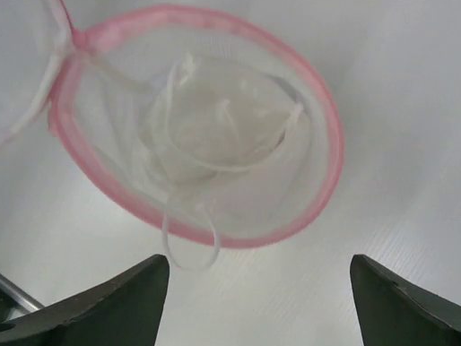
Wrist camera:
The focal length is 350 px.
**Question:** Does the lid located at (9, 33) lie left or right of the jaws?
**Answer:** Left

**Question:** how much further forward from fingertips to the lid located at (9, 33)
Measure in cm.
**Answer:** ~32.2 cm

